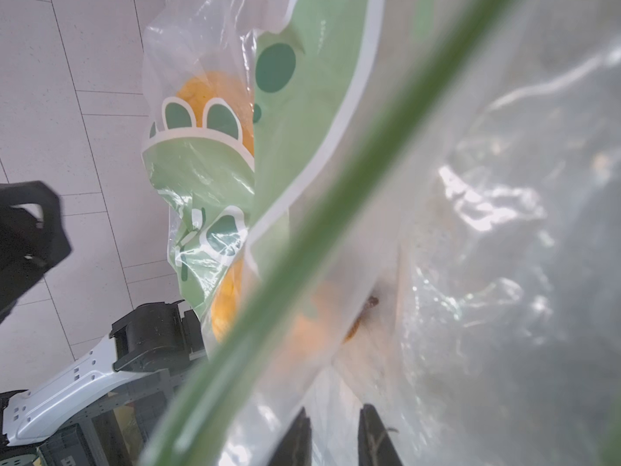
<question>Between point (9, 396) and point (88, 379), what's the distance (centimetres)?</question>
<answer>12.2 cm</answer>
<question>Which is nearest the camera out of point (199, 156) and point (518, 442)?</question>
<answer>point (518, 442)</answer>
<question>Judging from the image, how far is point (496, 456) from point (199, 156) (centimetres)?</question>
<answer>21.3 cm</answer>
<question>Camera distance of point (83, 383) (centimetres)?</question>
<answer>40.1 cm</answer>
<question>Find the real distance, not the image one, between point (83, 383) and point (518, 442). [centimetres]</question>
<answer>49.8 cm</answer>
